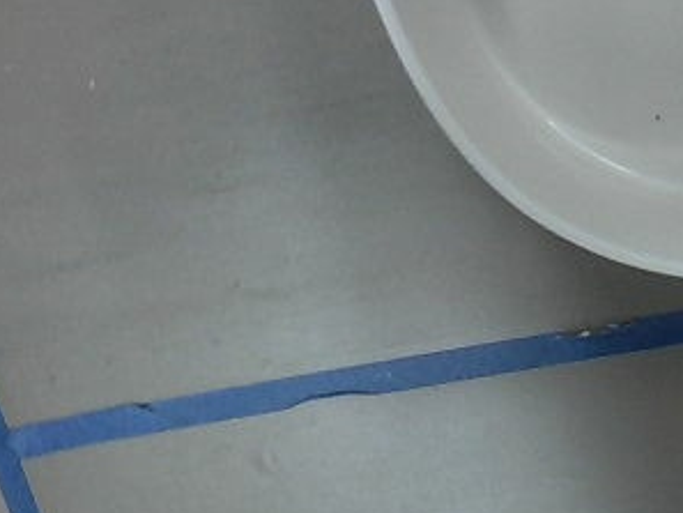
Q1. Find the depth of the surface at (638, 288). Roughly is fine. Spell it out.
A1. Twenty-nine centimetres

Q2. How far away does the surface at (194, 88) sit from the point where this was shot? Roughly is fine. Spell it out.
A2. Thirty centimetres

Q3. The surface at (638, 288) and the surface at (104, 477): distance? Roughly is fine. Spell it out.
A3. Seventeen centimetres

